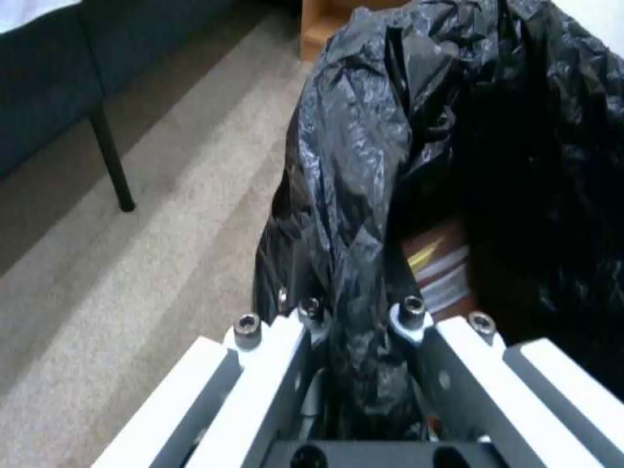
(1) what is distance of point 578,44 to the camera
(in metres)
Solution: 0.155 metres
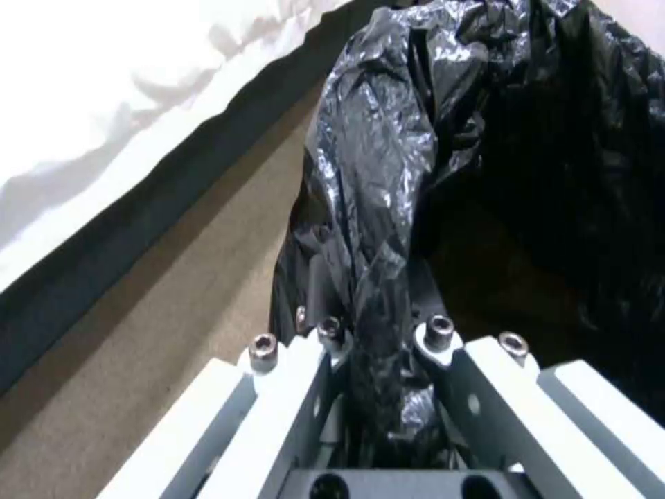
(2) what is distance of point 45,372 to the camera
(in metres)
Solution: 0.531 metres
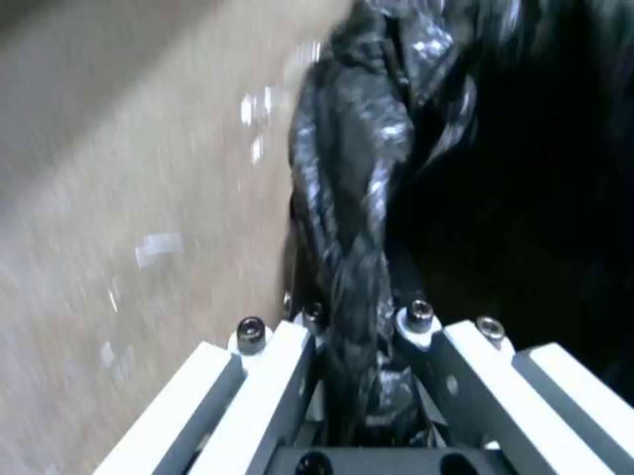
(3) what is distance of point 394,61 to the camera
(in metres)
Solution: 0.128 metres
